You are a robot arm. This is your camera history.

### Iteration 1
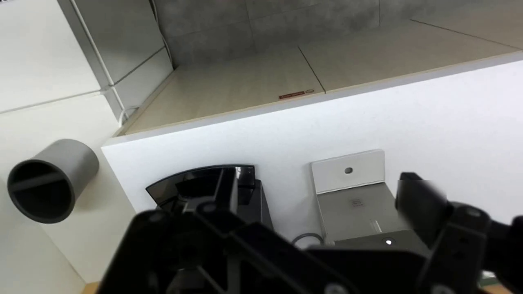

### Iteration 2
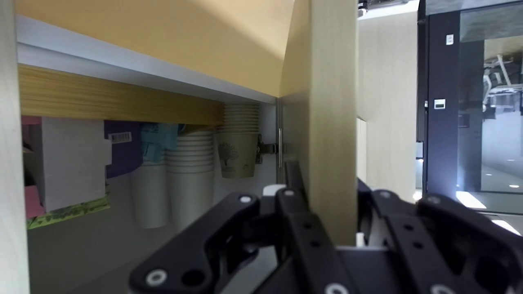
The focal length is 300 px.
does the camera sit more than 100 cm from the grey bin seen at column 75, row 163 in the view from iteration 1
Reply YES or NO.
NO
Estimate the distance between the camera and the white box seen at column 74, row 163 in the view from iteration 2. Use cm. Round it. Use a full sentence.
The white box seen at column 74, row 163 in the view from iteration 2 has a depth from the camera of 26 cm.
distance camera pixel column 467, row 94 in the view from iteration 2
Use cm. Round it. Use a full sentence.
Pixel column 467, row 94 in the view from iteration 2 lies at roughly 432 cm from the camera.
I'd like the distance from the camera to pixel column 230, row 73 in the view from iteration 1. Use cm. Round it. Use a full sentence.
Along the camera's viewing axis, pixel column 230, row 73 in the view from iteration 1 is 107 cm out.
